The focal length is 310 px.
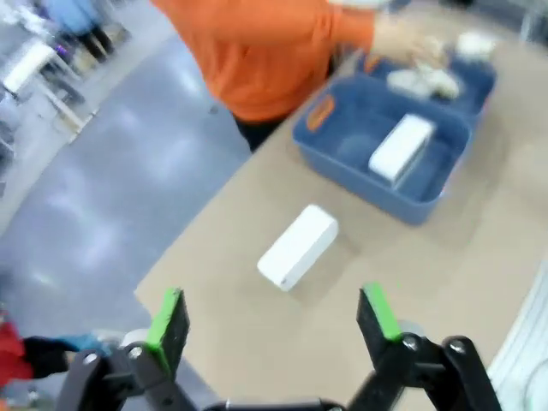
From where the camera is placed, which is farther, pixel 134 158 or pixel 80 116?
pixel 80 116

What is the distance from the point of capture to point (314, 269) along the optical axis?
50.1 cm

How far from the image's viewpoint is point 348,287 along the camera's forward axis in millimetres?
473

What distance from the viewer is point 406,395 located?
373 millimetres

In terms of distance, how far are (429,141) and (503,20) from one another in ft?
8.734

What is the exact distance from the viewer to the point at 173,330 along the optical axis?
11.5cm

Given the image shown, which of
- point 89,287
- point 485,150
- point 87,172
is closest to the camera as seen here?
point 485,150

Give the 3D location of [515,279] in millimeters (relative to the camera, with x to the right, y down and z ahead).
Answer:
(397, 114, 390)

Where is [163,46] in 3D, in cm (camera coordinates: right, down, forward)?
(-117.5, -174.9, 286.7)

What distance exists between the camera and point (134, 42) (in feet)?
10.411

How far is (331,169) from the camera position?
510 mm

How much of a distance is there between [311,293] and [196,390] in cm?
115.4

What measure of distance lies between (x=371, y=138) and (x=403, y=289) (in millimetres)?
297

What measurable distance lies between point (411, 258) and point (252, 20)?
1.514ft

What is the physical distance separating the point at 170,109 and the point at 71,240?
4.138 feet

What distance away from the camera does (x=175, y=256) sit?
0.587 meters

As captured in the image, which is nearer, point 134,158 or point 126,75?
point 134,158

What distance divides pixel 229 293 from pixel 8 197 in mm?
3389

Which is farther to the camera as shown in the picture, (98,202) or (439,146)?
(98,202)

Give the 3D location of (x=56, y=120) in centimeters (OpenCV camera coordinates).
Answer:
(-227.3, -94.2, 260.5)

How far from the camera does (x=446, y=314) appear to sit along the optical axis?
0.407m

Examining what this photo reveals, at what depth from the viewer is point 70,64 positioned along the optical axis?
279.0 cm

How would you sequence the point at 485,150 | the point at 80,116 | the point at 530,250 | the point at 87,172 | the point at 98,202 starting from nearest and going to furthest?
the point at 530,250, the point at 485,150, the point at 98,202, the point at 87,172, the point at 80,116
